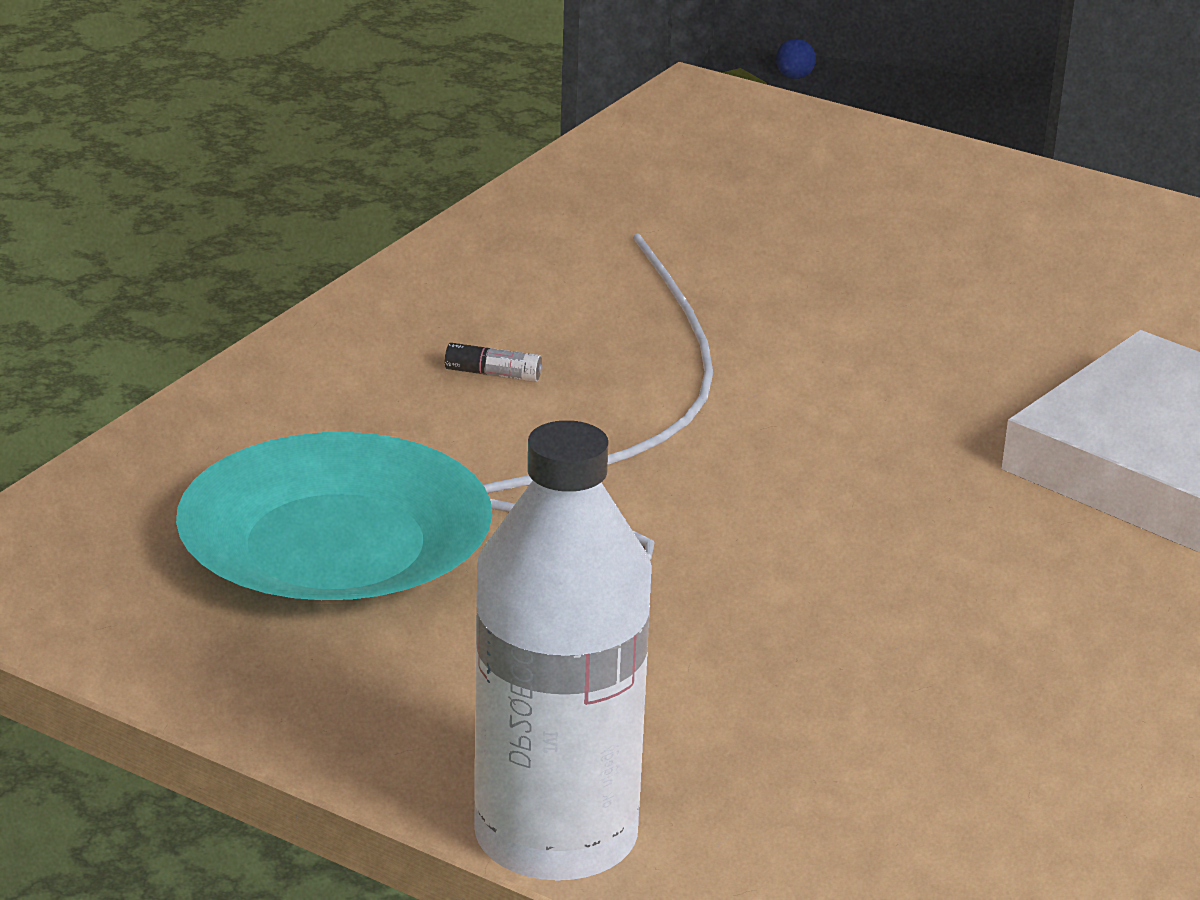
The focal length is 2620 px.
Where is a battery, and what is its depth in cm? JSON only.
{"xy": [493, 362], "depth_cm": 137.8}
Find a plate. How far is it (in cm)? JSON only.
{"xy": [334, 516], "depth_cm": 125.6}
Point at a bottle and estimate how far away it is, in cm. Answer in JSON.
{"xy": [561, 668], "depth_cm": 98.5}
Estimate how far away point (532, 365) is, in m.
1.374
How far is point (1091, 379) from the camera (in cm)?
134.2
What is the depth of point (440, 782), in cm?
109.0
